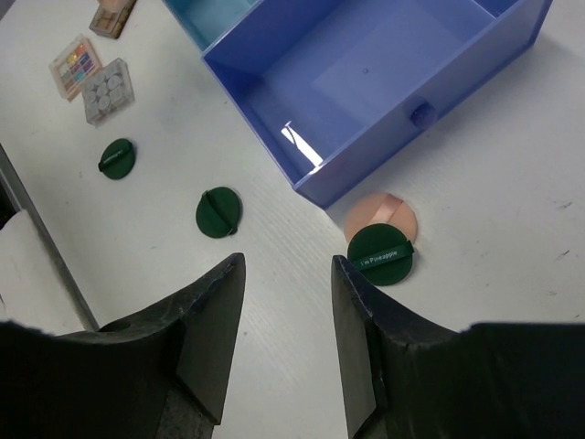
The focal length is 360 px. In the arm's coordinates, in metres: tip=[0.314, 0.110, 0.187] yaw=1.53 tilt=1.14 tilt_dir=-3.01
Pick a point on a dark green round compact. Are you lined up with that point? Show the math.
Dark green round compact: pixel (380, 251)
Spot straight below the gripper: (363, 284)
Offset right in the picture ≈ 0.019 m
Offset up in the picture ≈ 0.024 m
Picture right, in the arm's axes = (cos(yaw), sin(yaw)) = (cos(1.53), sin(1.53)) = (0.041, 0.999)
Picture up, in the arm's axes = (-sin(yaw), cos(yaw)) = (-0.999, 0.041)
Move = offset right * picture right + offset up * picture up = 0.019 * (0.041, 0.999) + 0.024 * (-0.999, 0.041) = (-0.023, 0.020) m
Goal = tip + move = (0.314, 0.110) + (-0.023, 0.020) = (0.291, 0.130) m
Distance to move = sqrt((-0.023)^2 + 0.020^2) = 0.030 m
Lined up (within 0.02 m)? 0.030 >= 0.02, so no
